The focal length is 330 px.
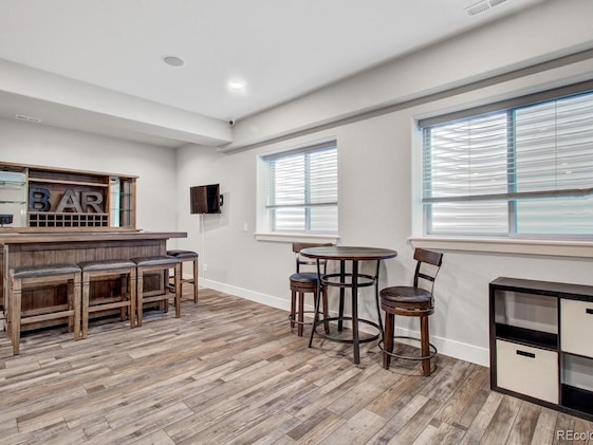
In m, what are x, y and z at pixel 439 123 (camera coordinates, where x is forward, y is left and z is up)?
(3.06, -1.31, 0.92)

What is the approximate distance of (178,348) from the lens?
299 cm

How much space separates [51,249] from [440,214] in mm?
3985

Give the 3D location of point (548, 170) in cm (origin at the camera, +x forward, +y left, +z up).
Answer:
(252, -189, 39)

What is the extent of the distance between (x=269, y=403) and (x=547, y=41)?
309 centimetres

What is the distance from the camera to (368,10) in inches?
94.7

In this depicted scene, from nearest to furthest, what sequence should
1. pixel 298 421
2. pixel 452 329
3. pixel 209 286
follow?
pixel 298 421, pixel 452 329, pixel 209 286

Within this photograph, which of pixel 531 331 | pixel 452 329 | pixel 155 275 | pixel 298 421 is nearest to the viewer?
pixel 298 421

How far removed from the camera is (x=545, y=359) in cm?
211

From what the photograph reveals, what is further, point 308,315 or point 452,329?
point 308,315

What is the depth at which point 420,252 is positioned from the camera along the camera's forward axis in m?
2.89

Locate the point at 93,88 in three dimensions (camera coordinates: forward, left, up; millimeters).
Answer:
(3594, 2274, 1503)

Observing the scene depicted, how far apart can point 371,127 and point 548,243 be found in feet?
6.01

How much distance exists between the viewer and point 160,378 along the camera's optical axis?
7.91 ft

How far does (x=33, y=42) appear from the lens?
2.75m

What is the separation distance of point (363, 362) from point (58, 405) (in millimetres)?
2190

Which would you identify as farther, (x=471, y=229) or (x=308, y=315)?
(x=308, y=315)

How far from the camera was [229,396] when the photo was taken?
2.18 metres

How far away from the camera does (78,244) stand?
3.60 metres

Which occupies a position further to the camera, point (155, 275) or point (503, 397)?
point (155, 275)

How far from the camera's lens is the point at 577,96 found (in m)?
2.44

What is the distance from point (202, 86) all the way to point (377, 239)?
2570 millimetres

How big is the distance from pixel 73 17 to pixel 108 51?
18.3 inches
